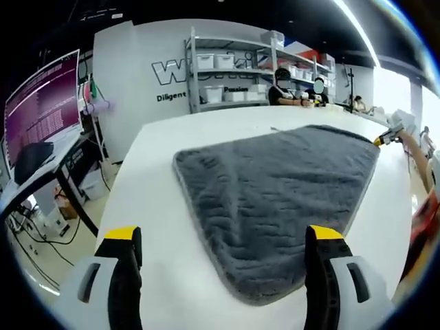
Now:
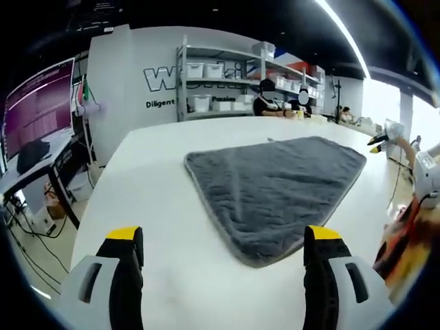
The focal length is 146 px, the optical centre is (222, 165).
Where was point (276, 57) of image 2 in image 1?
[285, 46]
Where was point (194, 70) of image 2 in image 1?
[205, 61]
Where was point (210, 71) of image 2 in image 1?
[220, 62]
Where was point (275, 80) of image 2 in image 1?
[287, 68]
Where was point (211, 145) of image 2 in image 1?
[238, 136]
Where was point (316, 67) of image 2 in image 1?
[326, 55]
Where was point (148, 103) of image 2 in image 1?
[158, 97]
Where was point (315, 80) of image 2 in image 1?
[326, 68]
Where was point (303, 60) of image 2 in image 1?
[313, 48]
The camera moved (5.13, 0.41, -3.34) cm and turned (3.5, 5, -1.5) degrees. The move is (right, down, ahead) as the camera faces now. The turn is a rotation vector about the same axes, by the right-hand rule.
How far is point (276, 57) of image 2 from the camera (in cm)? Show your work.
Same point in image 1: (285, 46)
Lens distortion: too large to triangulate
Estimated depth: about 301.1 cm
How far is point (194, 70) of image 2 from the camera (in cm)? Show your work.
Same point in image 1: (205, 61)
Lens distortion: too large to triangulate
Estimated depth: about 182.5 cm
